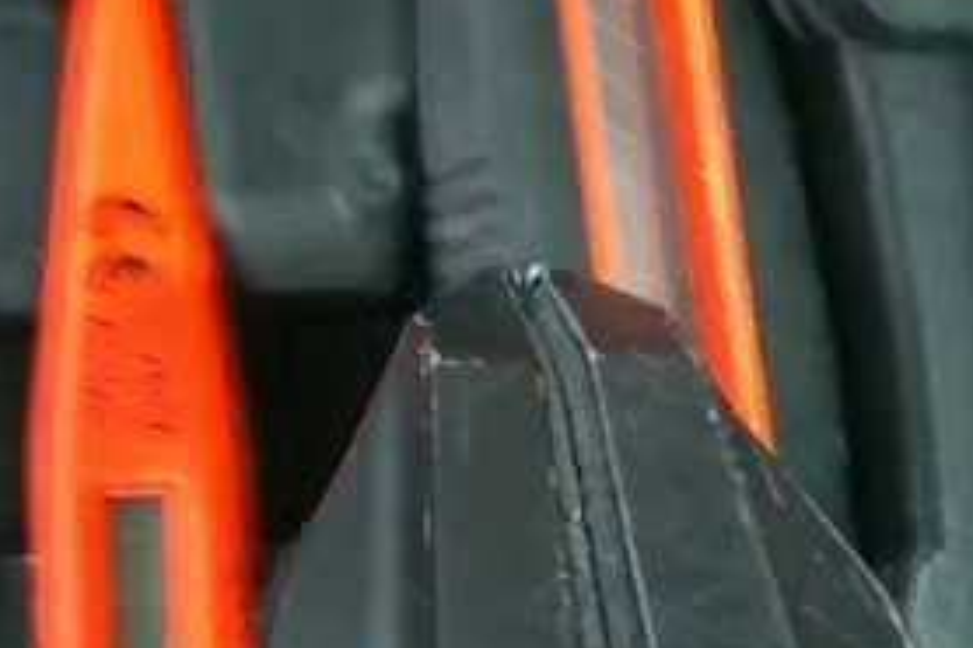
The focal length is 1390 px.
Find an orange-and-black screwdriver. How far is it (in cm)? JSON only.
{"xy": [138, 450], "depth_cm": 11.1}
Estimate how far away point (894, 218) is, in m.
0.115
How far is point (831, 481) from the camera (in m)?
0.118
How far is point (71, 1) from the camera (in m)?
0.119
